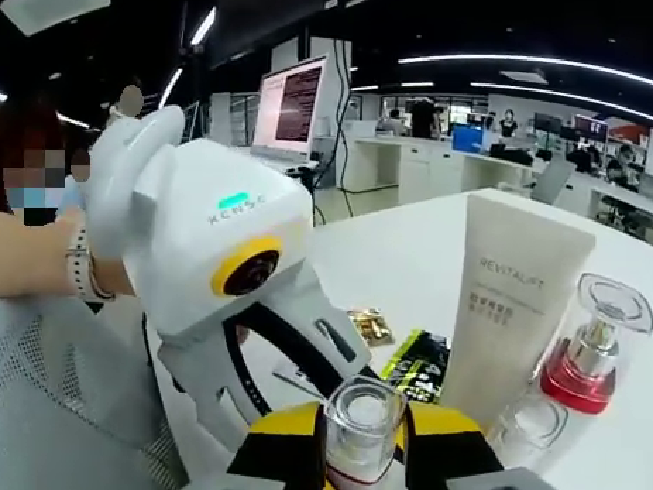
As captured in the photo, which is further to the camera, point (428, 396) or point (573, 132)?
point (573, 132)

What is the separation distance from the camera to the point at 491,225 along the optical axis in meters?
0.114

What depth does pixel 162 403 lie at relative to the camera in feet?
0.756

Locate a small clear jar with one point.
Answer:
(529, 424)

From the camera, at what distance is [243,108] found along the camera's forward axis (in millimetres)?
4846

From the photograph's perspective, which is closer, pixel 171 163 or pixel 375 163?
pixel 171 163

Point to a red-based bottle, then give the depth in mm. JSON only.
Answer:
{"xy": [594, 343], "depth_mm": 79}

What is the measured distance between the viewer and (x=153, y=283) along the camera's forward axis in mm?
85

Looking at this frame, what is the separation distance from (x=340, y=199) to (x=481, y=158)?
1.667m

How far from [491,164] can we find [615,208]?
5.113ft

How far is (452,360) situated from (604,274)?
0.529m

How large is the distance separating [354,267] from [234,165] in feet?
1.258

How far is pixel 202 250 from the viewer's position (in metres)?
0.079

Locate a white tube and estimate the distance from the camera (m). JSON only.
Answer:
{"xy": [512, 308], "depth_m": 0.108}

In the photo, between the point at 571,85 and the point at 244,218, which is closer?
the point at 244,218

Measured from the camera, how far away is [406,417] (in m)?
0.094

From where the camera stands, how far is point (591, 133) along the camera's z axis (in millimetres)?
2871

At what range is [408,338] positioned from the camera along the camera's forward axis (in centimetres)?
30.4

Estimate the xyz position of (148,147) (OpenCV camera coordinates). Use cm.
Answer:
(-6.0, -3.3, 8.4)

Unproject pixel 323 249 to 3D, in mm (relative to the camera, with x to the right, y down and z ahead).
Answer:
(-5, 7, 536)
